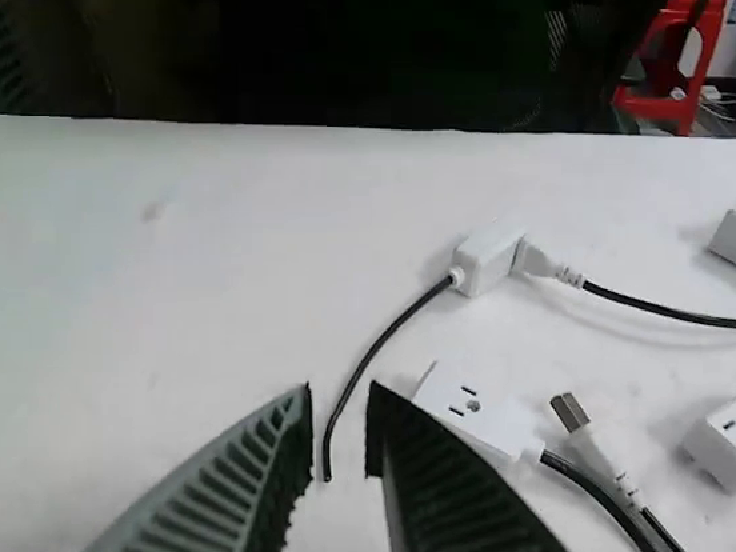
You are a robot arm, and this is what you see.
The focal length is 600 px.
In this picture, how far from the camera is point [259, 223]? roughly 37.1 cm
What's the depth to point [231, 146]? roughly 44.0 cm
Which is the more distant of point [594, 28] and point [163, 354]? point [594, 28]
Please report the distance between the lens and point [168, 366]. roughly 28.5 cm
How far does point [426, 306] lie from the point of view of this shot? roughly 32.3 cm
